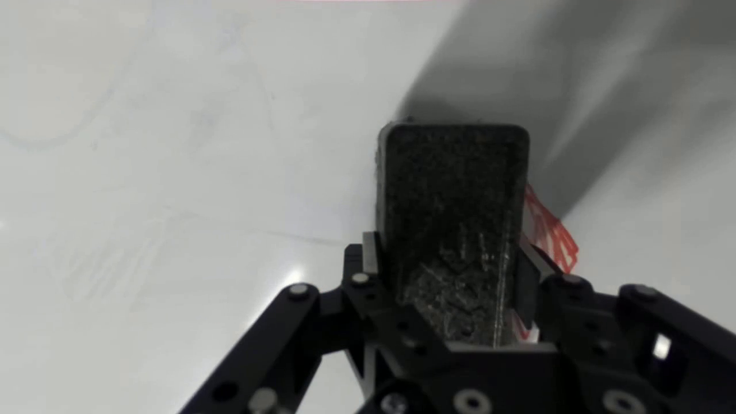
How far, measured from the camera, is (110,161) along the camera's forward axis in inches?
7.01

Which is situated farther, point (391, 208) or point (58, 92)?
point (58, 92)

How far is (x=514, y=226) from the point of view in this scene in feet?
0.464

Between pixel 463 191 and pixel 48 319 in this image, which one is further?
pixel 48 319

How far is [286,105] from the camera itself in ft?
0.565

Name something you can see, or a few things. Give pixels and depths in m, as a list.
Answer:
- black block (455, 190): 0.139 m

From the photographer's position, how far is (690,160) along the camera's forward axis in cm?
16.8

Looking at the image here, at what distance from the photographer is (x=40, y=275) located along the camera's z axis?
18.6 cm

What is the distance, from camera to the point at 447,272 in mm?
144

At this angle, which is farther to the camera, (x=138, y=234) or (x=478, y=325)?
(x=138, y=234)

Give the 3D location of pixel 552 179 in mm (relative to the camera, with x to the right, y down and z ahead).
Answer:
(83, -12, 172)

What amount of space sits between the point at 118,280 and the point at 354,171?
0.123 meters

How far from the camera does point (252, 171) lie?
17.7 centimetres

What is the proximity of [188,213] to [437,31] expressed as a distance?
0.135 metres

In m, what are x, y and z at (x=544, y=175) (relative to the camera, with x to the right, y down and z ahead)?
(0.080, -0.014, 0.172)

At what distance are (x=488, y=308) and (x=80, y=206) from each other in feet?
0.602

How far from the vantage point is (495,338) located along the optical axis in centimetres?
14.8

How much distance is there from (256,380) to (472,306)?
0.089 metres
